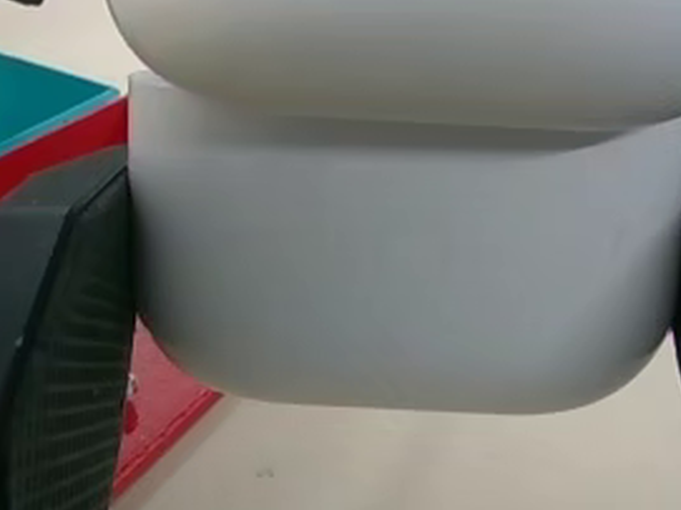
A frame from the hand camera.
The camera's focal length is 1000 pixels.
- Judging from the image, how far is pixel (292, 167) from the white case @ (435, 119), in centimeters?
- 1.4 cm
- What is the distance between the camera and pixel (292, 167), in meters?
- 0.084 m
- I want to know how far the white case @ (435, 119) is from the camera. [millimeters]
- 78 mm
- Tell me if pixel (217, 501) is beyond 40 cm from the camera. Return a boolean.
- False
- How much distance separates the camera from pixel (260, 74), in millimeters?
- 75 mm
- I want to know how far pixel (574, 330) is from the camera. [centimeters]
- 8.9 cm
